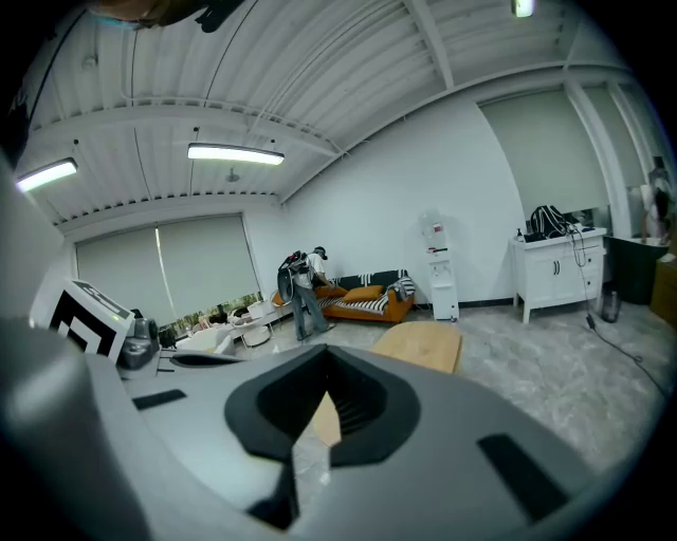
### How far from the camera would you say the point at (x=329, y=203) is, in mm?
2722 millimetres.

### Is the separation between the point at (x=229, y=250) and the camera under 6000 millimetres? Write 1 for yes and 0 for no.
1

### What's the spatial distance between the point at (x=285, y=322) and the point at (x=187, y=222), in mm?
2690 millimetres.

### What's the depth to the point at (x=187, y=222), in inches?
89 inches.

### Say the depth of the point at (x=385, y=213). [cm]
213 centimetres.

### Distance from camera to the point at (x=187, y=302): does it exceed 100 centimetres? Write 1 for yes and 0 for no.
1

